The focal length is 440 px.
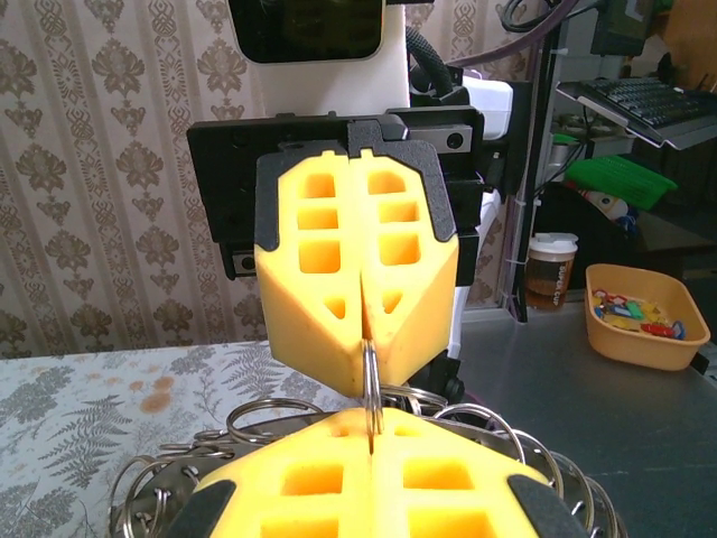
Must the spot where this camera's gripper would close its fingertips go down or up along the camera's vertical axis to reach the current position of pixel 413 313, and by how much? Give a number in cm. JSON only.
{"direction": "up", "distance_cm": 2.5}

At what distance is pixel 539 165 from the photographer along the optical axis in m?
0.72

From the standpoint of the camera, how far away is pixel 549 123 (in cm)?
68.1

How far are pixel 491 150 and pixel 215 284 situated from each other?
517 mm

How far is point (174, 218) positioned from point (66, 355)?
0.956ft

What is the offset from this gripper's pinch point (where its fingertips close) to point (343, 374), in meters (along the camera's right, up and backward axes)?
(-0.006, 0.011, -0.002)

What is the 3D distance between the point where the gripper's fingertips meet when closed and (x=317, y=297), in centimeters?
3.1

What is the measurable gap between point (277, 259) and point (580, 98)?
2.236 feet

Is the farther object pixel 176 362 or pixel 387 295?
pixel 176 362

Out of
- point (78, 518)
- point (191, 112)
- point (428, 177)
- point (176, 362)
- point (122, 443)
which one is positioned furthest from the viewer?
point (176, 362)

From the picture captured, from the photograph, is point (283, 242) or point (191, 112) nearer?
point (283, 242)

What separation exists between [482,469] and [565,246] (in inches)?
31.50

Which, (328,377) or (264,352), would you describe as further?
(264,352)

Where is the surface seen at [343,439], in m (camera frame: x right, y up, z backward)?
(-0.003, -0.029, -0.075)

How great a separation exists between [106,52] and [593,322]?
82.8cm

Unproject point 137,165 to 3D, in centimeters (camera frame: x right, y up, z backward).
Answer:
(-34.4, 15.9, -66.2)

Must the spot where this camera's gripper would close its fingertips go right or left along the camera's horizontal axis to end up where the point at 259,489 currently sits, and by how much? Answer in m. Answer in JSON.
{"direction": "left", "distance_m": 0.016}

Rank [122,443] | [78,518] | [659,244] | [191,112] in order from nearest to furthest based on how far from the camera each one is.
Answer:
1. [78,518]
2. [122,443]
3. [191,112]
4. [659,244]

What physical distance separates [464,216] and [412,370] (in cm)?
8.0

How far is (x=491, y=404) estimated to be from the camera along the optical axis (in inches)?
24.23

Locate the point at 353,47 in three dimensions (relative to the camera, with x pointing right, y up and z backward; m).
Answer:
(-0.003, 0.069, -0.134)

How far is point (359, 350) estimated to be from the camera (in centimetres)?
9.1

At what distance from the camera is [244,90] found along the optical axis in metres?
0.63

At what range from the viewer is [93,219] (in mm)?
689

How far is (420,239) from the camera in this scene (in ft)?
0.35

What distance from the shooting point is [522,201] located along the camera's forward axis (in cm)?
74.0

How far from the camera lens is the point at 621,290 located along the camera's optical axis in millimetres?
856
